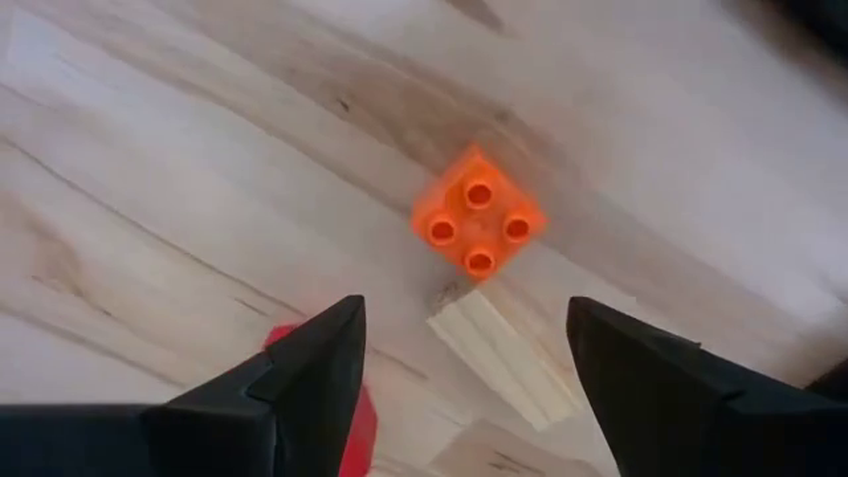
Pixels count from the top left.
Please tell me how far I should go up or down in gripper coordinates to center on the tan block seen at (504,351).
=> Down: 4.3 cm
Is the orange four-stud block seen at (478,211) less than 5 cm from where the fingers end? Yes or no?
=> Yes
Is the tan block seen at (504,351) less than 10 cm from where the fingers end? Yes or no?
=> Yes
